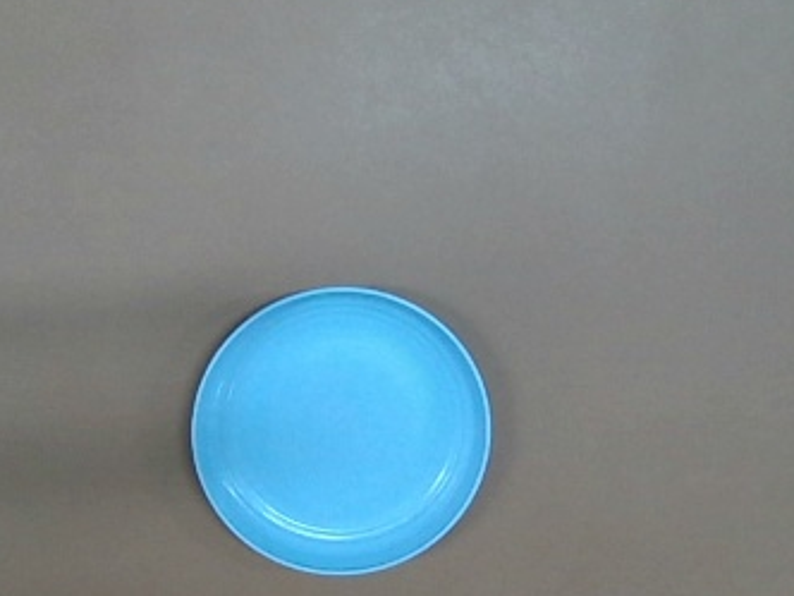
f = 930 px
Can I get the width of the blue plate at (340, 429) in cm? Roughly is fine. Answer: I'd say 20 cm.
what depth is the blue plate at (340, 429) at
Answer in cm. Roughly is fine. Answer: That's 63 cm.
